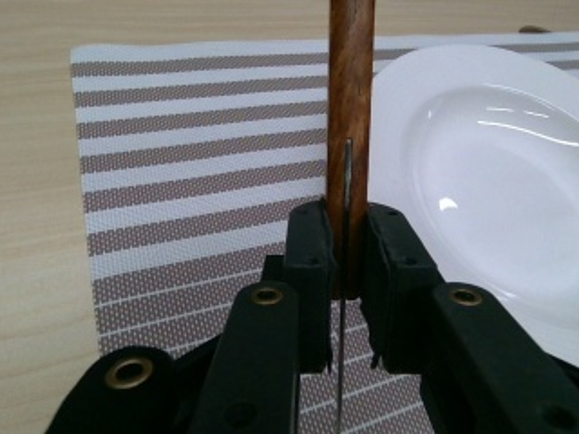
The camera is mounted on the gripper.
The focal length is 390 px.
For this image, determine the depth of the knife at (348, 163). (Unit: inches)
3.8 in
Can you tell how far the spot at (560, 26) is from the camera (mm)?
349 mm
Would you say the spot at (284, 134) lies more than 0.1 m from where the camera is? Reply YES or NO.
YES
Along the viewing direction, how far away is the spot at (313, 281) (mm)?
77 mm
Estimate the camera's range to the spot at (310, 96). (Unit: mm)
250 mm
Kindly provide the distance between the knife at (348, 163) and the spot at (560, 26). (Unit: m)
0.385 m
